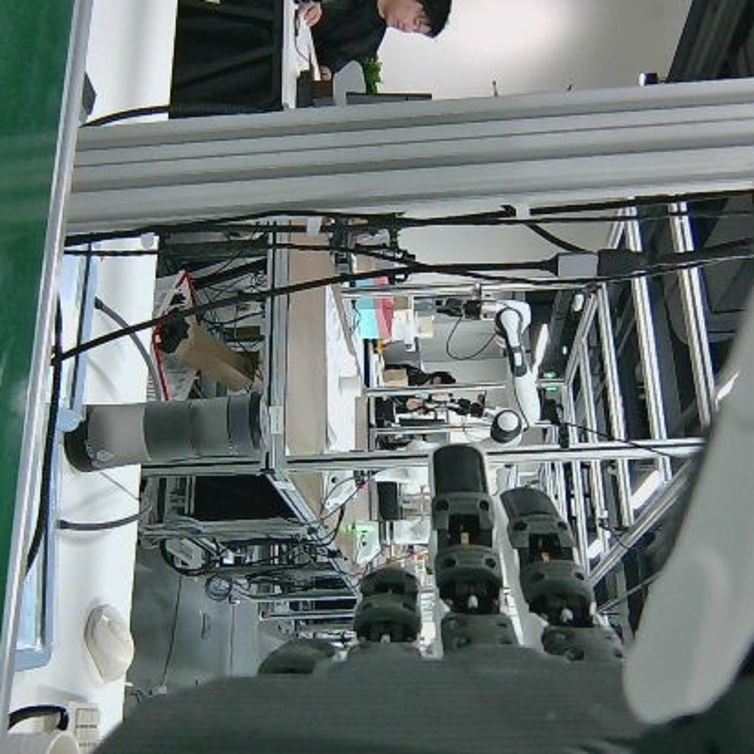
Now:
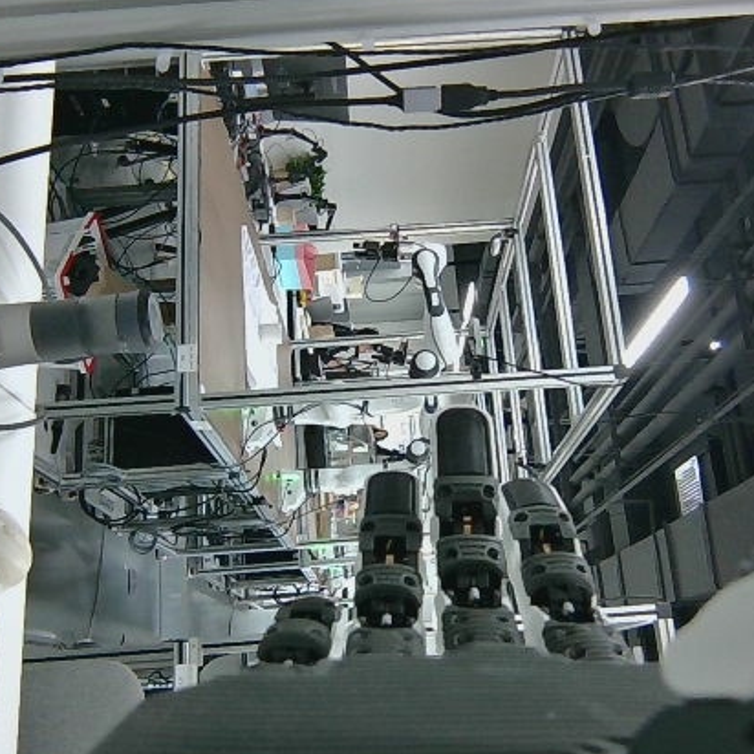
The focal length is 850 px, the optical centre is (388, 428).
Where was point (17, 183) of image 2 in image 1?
[131, 283]
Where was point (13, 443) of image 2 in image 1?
[119, 537]
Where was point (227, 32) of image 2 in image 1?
[381, 200]
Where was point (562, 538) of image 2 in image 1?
on the gripper
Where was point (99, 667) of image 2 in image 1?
out of view
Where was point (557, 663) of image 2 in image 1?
on the gripper
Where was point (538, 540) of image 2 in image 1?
on the gripper
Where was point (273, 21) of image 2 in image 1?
[429, 190]
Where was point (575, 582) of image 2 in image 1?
on the gripper
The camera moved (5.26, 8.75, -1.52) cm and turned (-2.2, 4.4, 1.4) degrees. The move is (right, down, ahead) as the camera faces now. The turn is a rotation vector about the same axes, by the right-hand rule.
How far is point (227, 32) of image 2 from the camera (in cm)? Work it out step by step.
Same point in image 1: (381, 200)
Lens distortion: small
Without the rotation = (381, 200) rotated by (2.2, -4.4, -1.4) degrees = (309, 165)
Parallax in y = 165 − 32 = 133 px
Pixels from centre = 165 − 428 = -263 px
Depth = (focal length × move down − pixels from centre × move ahead) / parallax = (850 × 8.75 − (-263) × (-1.52)) / 133 = (7437.5 − 399.76) / 133 = 7037.74 / 133 = 52.9 cm
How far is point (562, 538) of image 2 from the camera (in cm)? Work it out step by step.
Same point in image 1: it moves with the camera, so can't triangulate
Depth ≈ 25.2 cm
